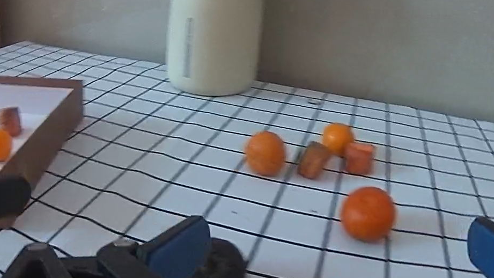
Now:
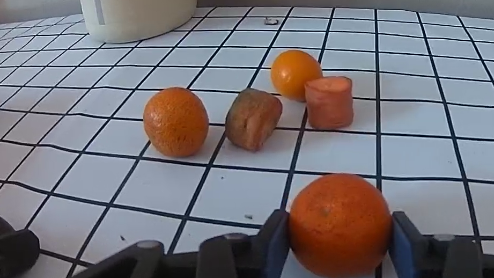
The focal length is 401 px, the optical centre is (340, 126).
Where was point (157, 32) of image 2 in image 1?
[226, 93]
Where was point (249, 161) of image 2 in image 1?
[311, 184]
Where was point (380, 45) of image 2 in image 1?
[390, 129]
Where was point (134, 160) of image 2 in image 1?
[232, 173]
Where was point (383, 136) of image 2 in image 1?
[392, 182]
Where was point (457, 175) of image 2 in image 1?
[435, 207]
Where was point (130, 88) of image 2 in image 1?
[216, 128]
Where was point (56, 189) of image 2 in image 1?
[175, 181]
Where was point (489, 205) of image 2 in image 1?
[453, 223]
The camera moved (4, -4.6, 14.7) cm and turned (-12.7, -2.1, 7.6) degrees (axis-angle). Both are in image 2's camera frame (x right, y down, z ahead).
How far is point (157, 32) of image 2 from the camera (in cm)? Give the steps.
Match in image 1: (226, 93)
Lens distortion: too large to triangulate
Depth by eye ~ 37.8 cm
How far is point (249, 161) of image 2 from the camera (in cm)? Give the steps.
Match in image 1: (311, 184)
Lens distortion: small
With the camera's turn undone = (311, 184) rotated by (12.7, 2.1, -7.6) degrees = (328, 97)
Parallax in x = 328 - 249 = 79 px
Pixels from centre = 328 - 340 = -12 px
Depth = (focal length * move right - pixels from centre * move ahead) / parallax = (401 * 4 - (-12) * 14.7) / 79 = (1604 - (-176.4)) / 79 = 1780.4 / 79 = 22.5 cm
